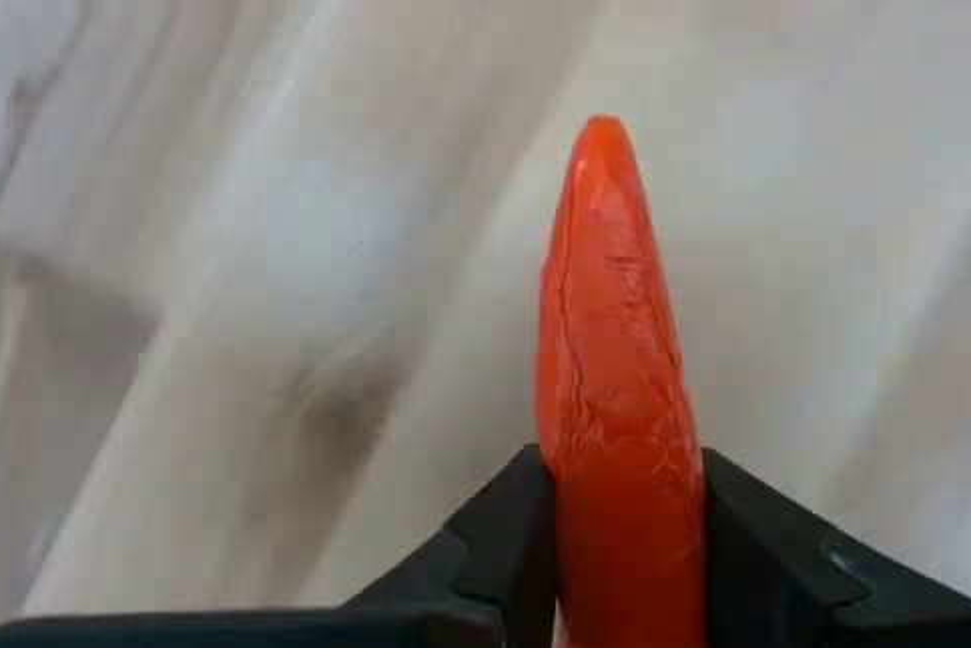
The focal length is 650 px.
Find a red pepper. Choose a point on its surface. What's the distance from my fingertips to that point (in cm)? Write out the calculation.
Where the fingertips would meet: pixel (622, 481), depth ~ 11.0 cm
Red pepper: pixel (616, 418), depth ~ 8.9 cm
Forward = object depth - fingertip depth = 8.9 - 11.0 = -2.1 cm
Right of the fingertips ~ -0.3 cm
Down from the fingertips ~ -1.2 cm
Distance = sqrt(forward**2 + right**2 + down**2) = sqrt((-2.1)**2 + (-0.3)**2 + (-1.2)**2) = 2.4 cm
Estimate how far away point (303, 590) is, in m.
0.124
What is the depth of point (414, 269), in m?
0.120
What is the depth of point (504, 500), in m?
0.084
